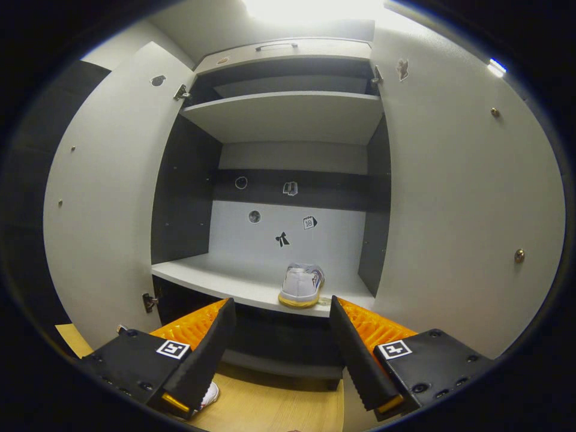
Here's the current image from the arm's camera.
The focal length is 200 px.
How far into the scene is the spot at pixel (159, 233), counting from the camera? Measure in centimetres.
37.5

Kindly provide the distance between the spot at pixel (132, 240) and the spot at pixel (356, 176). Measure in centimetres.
60.1

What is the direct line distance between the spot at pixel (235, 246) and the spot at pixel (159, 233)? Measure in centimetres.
25.6

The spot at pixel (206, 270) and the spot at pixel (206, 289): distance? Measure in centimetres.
12.3

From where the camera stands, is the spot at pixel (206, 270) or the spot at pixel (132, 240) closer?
spot at pixel (132, 240)

